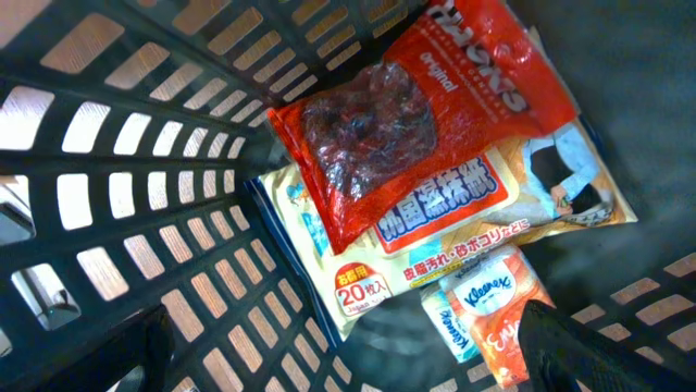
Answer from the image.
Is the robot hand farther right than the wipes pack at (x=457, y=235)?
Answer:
no
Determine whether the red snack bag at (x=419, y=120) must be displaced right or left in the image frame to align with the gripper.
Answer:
left
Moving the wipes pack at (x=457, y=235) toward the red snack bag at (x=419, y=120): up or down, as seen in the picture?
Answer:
up
